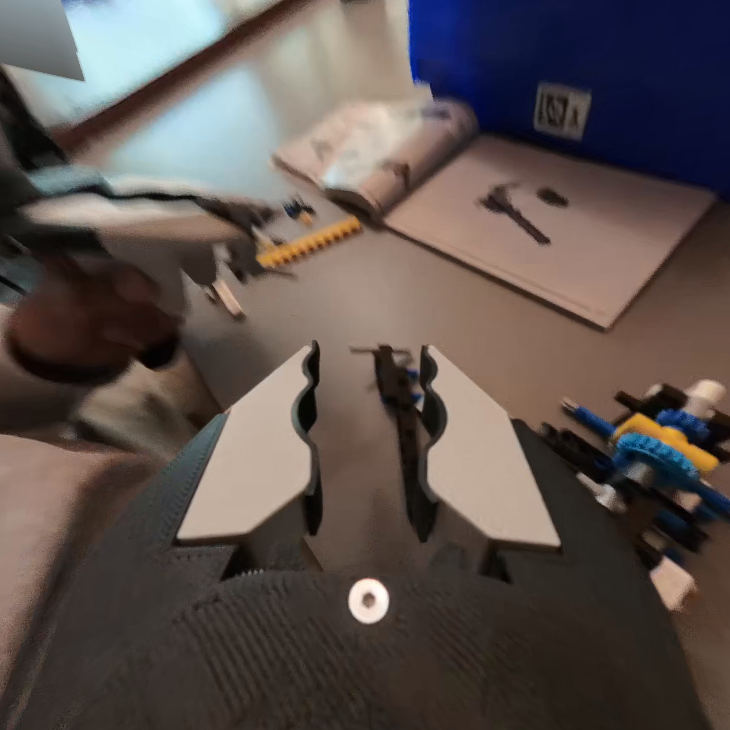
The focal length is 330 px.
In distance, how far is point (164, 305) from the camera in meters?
0.187

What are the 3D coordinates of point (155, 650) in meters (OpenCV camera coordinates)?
(-0.029, 0.039, 0.044)

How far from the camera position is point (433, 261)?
247 mm

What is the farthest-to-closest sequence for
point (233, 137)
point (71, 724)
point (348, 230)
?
point (233, 137) > point (348, 230) > point (71, 724)

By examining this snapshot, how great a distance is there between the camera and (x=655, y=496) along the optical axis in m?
0.112

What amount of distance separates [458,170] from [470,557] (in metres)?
0.306

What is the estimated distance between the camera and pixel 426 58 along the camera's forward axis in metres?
0.297

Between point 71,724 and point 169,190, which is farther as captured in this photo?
point 169,190

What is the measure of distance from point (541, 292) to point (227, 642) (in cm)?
22.4

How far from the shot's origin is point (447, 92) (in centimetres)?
30.6

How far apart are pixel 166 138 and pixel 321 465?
21.78 inches

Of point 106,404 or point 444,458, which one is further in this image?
point 106,404

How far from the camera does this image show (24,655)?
12.4 cm

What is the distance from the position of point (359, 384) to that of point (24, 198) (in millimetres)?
194

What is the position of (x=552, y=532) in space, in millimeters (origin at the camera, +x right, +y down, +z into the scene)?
(36, 32, 62)

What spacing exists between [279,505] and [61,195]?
215 mm

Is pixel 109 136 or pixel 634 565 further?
pixel 109 136

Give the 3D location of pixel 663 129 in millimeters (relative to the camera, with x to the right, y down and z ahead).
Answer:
(186, -146, 206)

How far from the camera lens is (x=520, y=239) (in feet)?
0.764

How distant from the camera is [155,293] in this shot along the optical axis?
0.182m

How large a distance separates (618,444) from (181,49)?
33.14 inches

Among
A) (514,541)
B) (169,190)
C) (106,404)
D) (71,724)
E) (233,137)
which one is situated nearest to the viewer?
(71,724)

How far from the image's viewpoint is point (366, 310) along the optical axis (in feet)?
0.792
